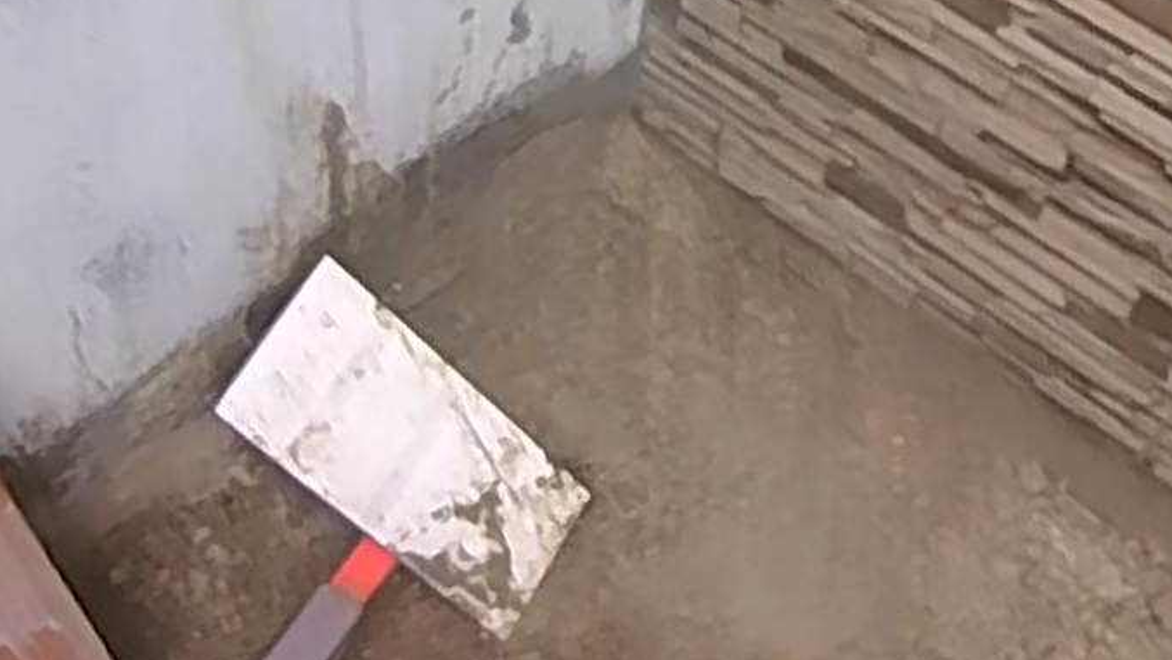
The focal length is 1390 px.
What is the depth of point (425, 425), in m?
0.822
